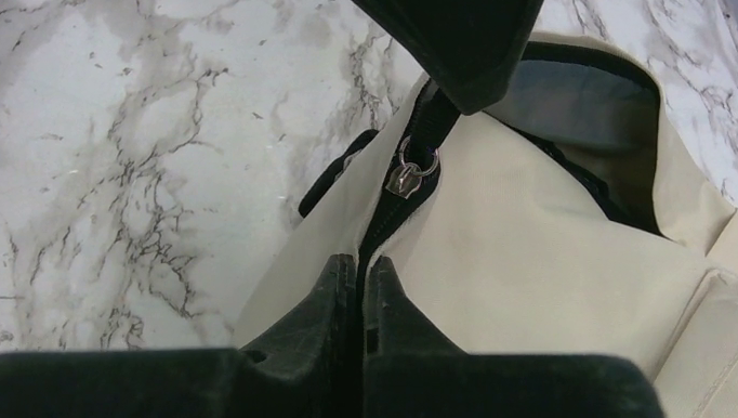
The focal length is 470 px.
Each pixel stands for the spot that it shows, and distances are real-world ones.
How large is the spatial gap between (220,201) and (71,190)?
70 mm

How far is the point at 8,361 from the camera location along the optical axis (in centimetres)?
3.5

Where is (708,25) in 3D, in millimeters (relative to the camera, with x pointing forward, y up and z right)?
(473, 191, 354)

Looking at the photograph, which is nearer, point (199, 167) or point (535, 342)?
point (535, 342)

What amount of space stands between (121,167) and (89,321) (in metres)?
0.078

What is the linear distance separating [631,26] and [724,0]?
207 mm

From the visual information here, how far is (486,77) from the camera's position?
0.114 meters

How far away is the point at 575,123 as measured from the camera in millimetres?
249

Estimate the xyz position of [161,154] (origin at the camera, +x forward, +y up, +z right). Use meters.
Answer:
(0.253, 0.029, -0.111)

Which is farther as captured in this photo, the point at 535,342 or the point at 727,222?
the point at 727,222

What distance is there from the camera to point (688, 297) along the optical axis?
0.237 metres

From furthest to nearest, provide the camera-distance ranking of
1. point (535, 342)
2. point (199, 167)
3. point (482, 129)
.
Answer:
point (199, 167)
point (482, 129)
point (535, 342)

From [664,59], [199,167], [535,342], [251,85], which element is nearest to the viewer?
[535,342]

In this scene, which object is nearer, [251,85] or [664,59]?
[251,85]

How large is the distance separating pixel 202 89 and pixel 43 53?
0.273 ft

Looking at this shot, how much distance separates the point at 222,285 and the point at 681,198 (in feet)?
0.888

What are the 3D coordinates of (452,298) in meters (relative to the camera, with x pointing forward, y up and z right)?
(0.208, -0.040, 0.037)

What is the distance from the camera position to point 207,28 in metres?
0.293

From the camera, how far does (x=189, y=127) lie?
264 mm

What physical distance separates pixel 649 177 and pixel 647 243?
5.1 centimetres

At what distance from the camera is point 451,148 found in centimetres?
22.7

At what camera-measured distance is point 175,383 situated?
0.108 feet

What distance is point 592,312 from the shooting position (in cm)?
22.2
